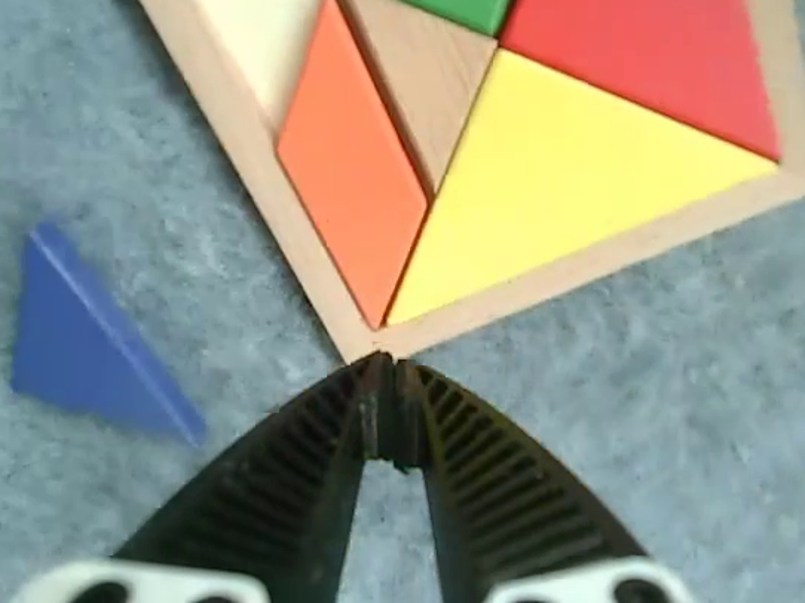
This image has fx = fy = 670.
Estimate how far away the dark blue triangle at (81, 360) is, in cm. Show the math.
Actual size: about 3.0 cm
Edge pixels: (33, 396), (133, 323)
Size in the image = sqrt((133 - 33)^2 + (396 - 323)^2) = 124 px
Depth = focal length * actual size / size in the image = 670 * 3.0 / 124 = 16.2 cm
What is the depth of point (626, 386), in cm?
17.8
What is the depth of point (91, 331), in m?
0.16
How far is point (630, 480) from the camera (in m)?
0.19
